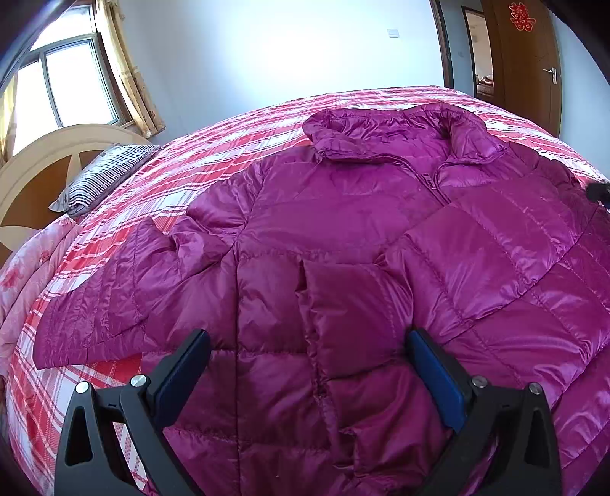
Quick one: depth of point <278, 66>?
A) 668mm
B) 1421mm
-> B
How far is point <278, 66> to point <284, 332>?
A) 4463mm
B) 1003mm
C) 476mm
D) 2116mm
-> D
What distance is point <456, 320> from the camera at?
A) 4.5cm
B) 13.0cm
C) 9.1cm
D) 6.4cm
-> C
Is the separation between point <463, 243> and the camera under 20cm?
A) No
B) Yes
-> B
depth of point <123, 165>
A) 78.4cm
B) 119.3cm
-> A
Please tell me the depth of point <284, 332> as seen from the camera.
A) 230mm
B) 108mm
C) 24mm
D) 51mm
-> B
